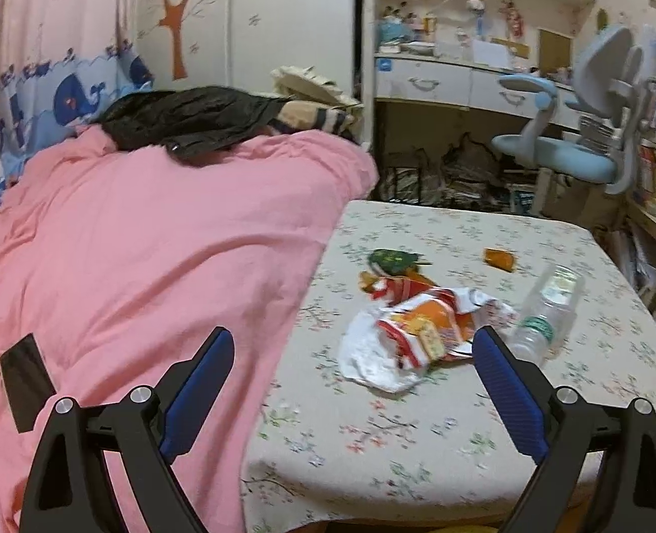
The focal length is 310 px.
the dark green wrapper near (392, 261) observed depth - 14.9 inches
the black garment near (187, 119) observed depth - 30.8 inches
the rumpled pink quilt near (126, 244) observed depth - 12.9 inches
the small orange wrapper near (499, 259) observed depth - 15.6 inches
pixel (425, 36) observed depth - 51.3 inches
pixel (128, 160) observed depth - 22.9 inches
